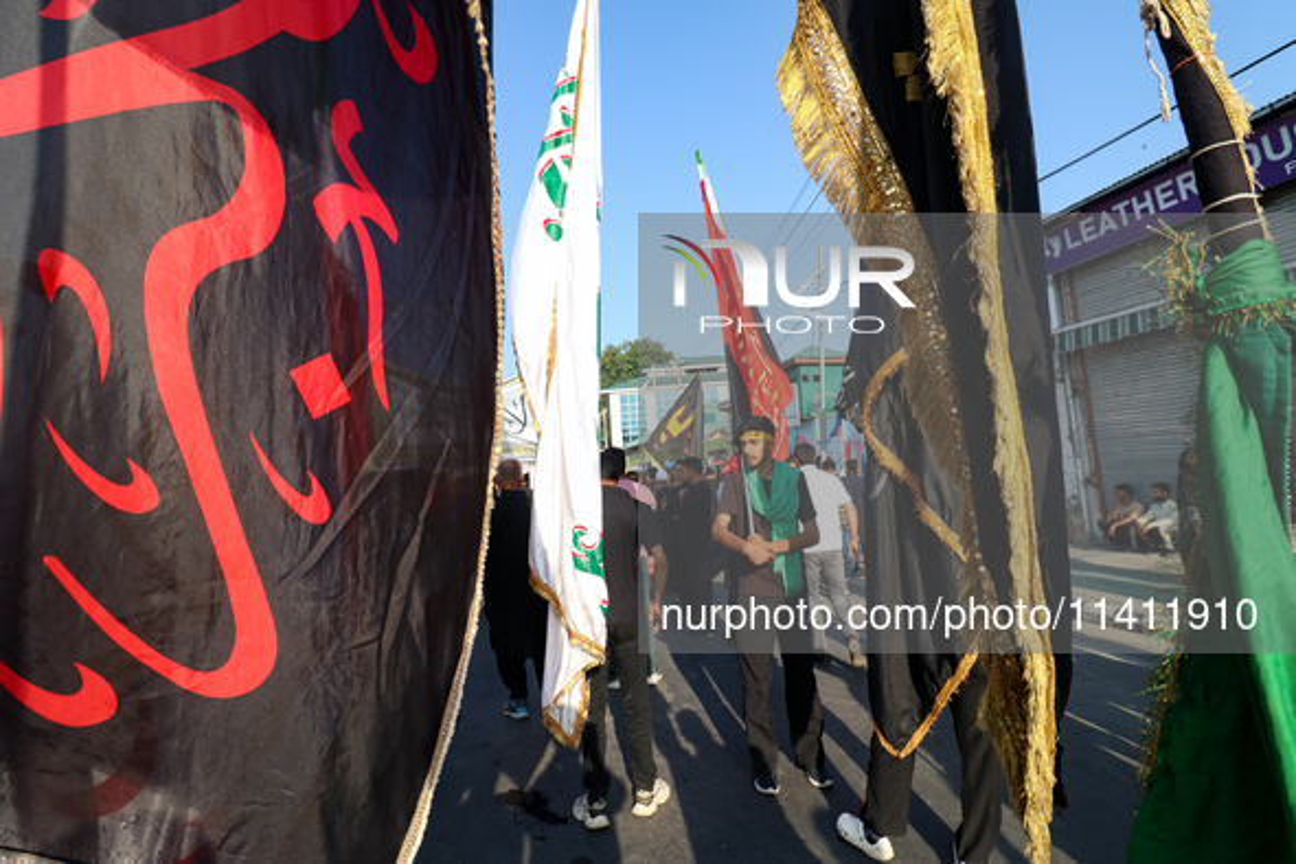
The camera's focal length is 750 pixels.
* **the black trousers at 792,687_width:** 0.32 m
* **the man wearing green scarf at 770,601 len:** 1.71 m
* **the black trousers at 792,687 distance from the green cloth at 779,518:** 0.75 m
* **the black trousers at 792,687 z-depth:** 3.36 m
